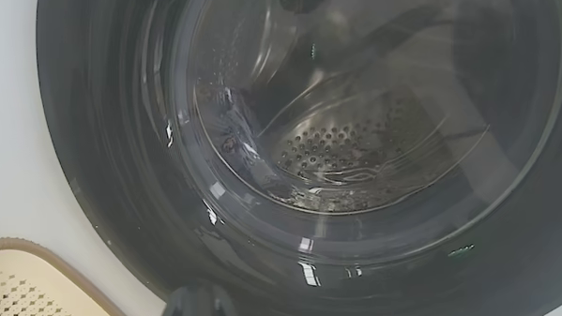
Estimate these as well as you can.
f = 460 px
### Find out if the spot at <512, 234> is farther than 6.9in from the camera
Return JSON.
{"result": true}

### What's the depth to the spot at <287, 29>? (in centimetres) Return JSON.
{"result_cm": 39.1}

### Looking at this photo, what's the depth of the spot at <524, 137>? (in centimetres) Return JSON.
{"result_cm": 38.8}

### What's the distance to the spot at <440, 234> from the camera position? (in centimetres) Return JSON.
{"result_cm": 42.2}

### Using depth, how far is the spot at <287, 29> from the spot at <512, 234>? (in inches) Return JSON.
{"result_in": 9.9}

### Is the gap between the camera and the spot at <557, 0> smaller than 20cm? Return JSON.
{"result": false}

